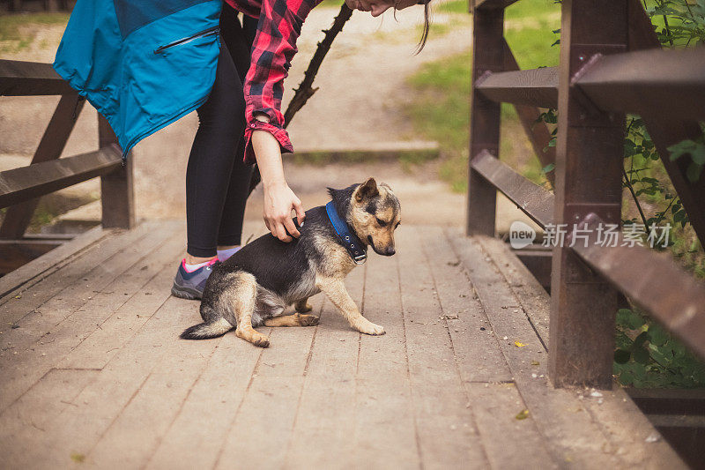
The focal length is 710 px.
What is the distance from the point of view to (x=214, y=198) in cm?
305

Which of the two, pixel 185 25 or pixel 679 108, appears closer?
pixel 679 108

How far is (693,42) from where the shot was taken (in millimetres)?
3561

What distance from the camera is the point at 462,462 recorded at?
5.72ft

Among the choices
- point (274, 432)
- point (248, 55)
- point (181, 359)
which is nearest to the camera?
point (274, 432)

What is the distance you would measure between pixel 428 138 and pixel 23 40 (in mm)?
5370

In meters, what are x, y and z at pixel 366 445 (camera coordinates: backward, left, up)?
(-1.82, -0.04, -0.54)

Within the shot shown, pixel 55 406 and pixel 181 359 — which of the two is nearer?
pixel 55 406

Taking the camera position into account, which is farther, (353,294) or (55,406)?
(353,294)

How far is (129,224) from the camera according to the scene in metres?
4.59

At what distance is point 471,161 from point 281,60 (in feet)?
7.01

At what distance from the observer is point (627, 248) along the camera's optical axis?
1826 mm

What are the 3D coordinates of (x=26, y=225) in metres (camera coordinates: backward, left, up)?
(-4.67, 2.15, 0.06)

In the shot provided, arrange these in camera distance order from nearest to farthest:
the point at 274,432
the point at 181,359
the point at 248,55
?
the point at 274,432, the point at 181,359, the point at 248,55

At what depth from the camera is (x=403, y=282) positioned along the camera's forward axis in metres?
3.51

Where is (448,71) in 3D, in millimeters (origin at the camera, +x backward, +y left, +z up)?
(-9320, -1273, 2151)

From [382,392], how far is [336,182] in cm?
537

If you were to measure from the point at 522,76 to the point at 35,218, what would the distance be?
203 inches

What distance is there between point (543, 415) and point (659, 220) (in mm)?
1462

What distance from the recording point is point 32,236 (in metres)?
4.87

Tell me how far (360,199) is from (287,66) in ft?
1.91

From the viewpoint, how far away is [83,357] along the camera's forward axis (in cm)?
245

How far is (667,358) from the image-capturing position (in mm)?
2688
